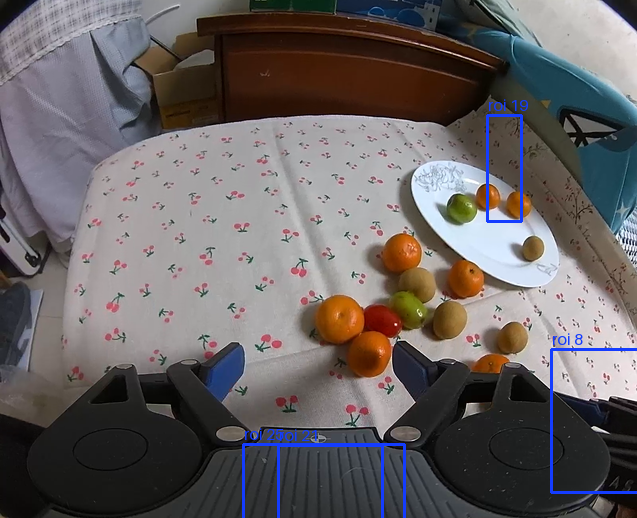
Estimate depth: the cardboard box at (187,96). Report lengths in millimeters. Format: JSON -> {"value_mm": 450}
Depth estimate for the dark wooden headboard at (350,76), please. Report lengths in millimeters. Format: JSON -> {"value_mm": 369}
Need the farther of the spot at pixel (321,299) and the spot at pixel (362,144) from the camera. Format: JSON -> {"value": "spot at pixel (362,144)"}
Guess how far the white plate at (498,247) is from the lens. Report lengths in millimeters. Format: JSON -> {"value_mm": 275}
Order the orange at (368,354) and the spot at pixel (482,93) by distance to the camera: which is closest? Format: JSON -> {"value": "orange at (368,354)"}
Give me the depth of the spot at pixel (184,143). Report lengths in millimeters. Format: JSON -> {"value_mm": 323}
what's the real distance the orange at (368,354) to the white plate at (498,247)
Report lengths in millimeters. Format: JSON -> {"value_mm": 205}
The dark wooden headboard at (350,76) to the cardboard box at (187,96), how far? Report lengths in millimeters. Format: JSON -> {"value_mm": 311}
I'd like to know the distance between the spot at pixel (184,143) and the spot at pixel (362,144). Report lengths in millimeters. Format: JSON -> {"value_mm": 230}
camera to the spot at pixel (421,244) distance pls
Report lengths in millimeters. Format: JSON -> {"value_mm": 265}
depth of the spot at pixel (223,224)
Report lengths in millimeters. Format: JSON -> {"value_mm": 253}
